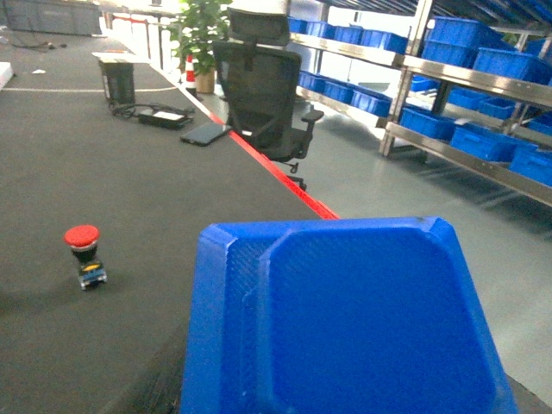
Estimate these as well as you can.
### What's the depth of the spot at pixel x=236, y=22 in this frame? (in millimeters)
about 1688 mm

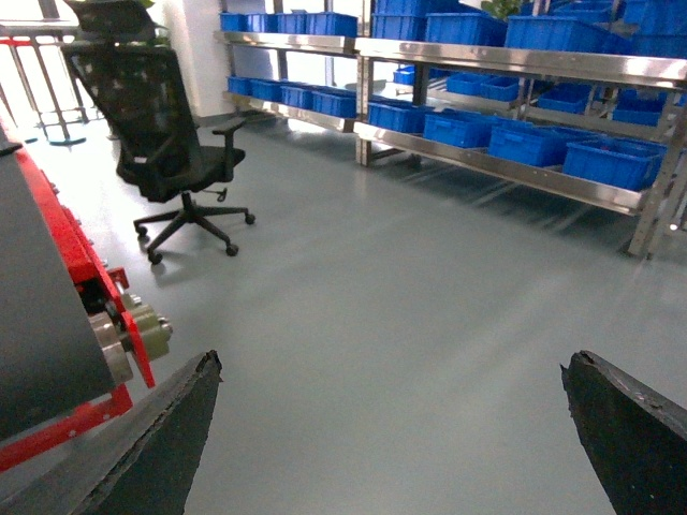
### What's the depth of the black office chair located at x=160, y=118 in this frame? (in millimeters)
about 1802 mm

